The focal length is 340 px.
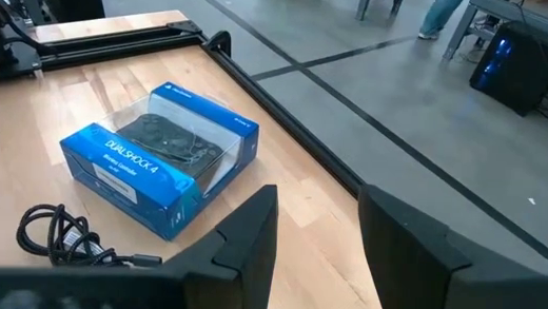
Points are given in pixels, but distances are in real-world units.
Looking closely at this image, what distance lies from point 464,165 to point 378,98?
2.717 ft

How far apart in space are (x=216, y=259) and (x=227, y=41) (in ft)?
2.562

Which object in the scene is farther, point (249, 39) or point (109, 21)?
point (249, 39)

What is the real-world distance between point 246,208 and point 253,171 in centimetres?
43.3

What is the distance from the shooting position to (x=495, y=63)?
2854 mm

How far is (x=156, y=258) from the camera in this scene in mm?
362

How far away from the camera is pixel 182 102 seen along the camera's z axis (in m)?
0.512

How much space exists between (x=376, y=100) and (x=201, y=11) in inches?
82.40

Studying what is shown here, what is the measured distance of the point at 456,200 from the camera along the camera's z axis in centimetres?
194.0

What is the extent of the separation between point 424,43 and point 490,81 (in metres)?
0.974

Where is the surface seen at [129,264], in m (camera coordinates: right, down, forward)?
(-0.158, 0.119, 0.374)

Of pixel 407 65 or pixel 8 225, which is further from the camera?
pixel 407 65

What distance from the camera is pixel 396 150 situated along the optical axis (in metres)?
2.222

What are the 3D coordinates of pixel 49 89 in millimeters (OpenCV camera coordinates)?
(-400, -116, 603)

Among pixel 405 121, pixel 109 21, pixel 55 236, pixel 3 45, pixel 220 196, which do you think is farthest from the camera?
pixel 405 121

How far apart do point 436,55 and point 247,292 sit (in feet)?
13.010

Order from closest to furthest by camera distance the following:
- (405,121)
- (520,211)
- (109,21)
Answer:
1. (109,21)
2. (520,211)
3. (405,121)

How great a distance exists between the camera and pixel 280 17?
3712 mm

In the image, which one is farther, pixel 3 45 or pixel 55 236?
pixel 3 45

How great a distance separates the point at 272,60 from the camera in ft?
9.662

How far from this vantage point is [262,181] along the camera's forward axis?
508mm

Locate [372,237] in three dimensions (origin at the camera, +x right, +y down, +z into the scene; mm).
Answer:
(27, 23, 91)

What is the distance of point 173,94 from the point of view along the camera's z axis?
1.719 feet
